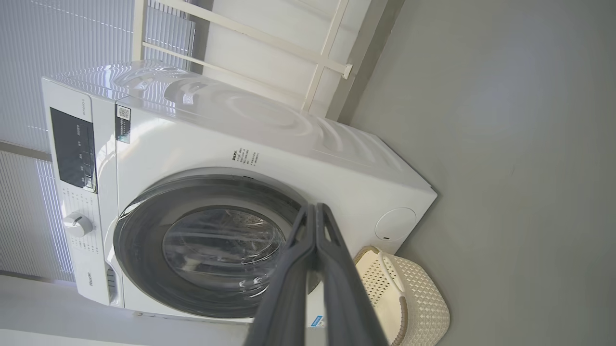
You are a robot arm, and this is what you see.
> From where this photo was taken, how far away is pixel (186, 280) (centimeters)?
About 57.1 centimeters.
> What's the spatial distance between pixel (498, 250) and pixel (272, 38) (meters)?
Best guess: 1.101 meters.
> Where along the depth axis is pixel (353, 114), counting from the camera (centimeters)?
It's roughly 120.7 centimeters from the lens.
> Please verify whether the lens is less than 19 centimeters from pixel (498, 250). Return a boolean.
False
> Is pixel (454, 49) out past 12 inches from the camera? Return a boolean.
True
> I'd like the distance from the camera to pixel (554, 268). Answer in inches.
The camera is 13.1 inches from pixel (554, 268).
